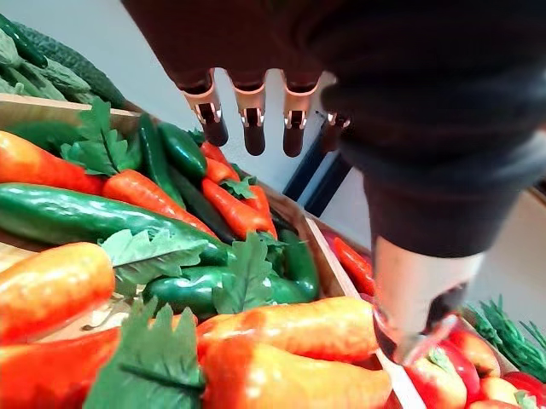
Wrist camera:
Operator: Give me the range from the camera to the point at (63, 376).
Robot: Around 9.4 centimetres
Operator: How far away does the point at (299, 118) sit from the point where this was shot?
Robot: Around 16.9 centimetres
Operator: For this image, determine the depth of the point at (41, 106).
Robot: Around 25.9 centimetres
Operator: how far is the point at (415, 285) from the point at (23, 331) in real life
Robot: Around 15.7 centimetres
